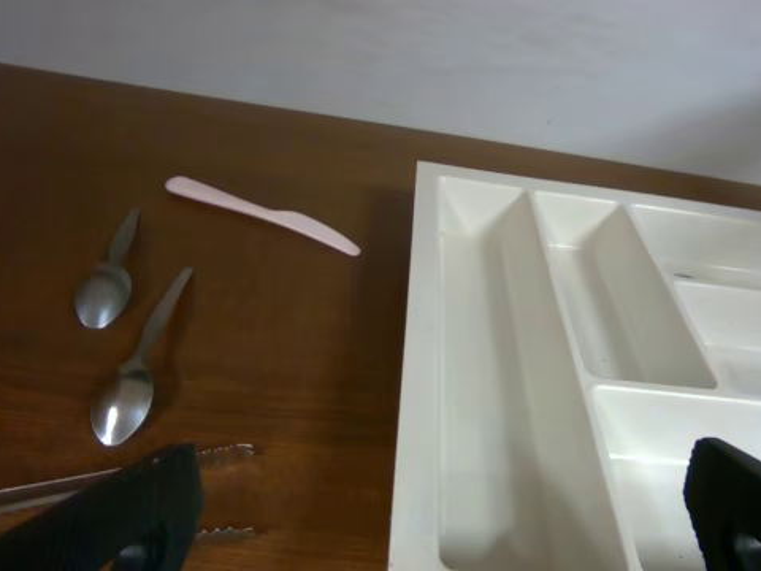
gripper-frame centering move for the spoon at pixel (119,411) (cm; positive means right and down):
[-16.0, 9.3]
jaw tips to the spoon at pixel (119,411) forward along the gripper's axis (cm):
12.6
